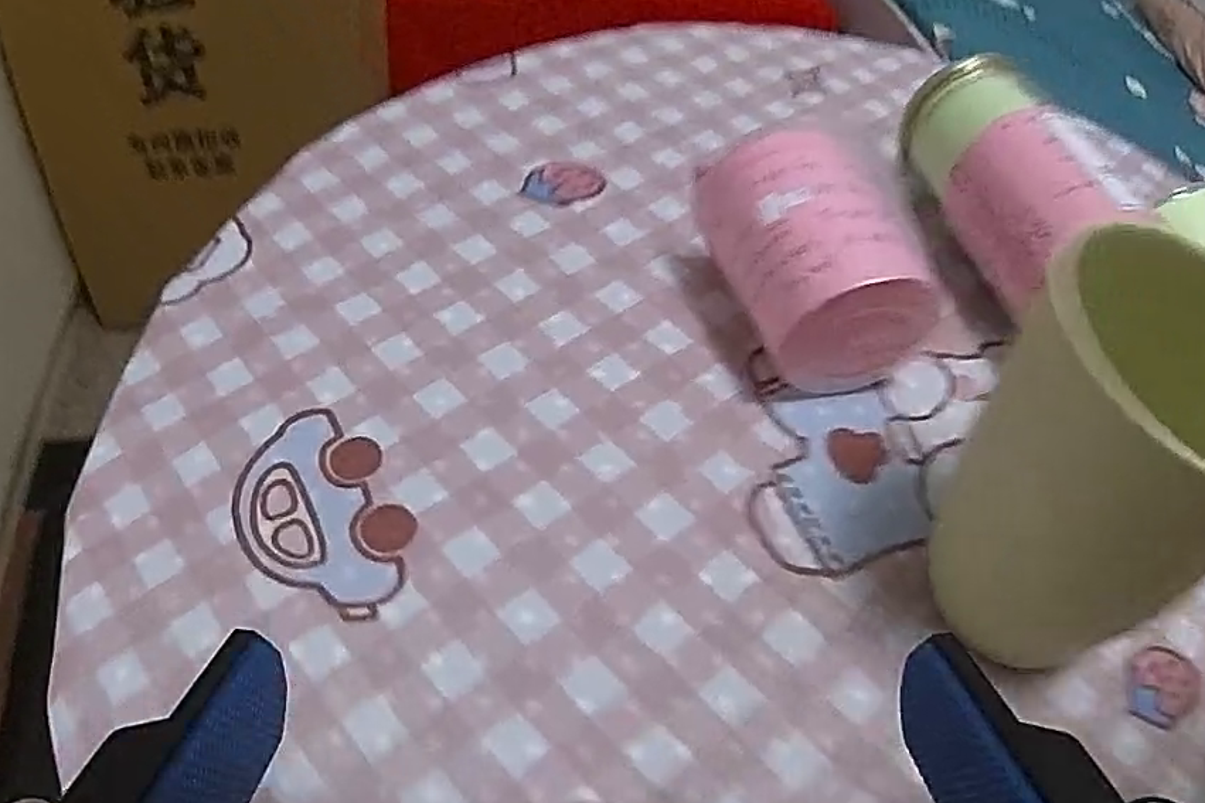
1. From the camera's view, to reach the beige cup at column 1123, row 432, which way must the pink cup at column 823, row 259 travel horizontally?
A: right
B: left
A: right
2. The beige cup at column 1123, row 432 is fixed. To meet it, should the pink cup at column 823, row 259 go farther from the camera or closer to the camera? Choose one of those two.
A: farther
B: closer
B: closer
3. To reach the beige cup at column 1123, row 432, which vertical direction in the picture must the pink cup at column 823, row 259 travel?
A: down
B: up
A: down
